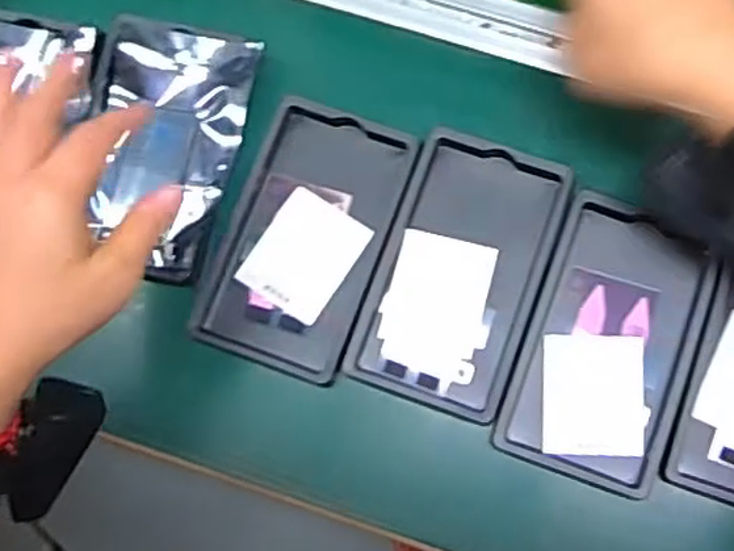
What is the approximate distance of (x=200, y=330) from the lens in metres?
0.484

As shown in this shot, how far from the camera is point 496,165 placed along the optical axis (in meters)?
0.476

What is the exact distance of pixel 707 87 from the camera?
0.331m

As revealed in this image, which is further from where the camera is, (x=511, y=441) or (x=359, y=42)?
(x=359, y=42)

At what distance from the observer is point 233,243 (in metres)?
0.491

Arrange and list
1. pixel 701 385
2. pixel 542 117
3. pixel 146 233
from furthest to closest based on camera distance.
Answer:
pixel 542 117 > pixel 701 385 > pixel 146 233

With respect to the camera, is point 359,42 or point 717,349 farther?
point 359,42

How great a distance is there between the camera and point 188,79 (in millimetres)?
517

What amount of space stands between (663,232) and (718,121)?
128mm

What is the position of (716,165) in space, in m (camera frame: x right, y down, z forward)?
(0.162, -0.052, 0.354)

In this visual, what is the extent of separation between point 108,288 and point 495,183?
22.7cm

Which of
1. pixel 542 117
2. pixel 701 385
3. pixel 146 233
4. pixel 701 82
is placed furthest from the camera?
pixel 542 117

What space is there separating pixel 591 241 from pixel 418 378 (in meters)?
0.132

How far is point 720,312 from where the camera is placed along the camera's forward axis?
43.6 cm

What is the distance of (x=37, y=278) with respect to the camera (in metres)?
0.355

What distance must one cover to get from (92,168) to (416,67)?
0.737 ft

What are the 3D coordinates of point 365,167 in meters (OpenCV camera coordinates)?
(0.000, -0.067, 0.500)

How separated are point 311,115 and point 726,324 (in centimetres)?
28.0

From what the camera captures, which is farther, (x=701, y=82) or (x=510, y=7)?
(x=510, y=7)

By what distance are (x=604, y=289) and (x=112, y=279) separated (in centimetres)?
26.8

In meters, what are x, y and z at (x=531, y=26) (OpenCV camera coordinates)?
(0.106, -0.160, 0.501)

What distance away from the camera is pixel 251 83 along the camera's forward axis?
1.632 ft

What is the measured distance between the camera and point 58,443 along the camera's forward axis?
412 mm
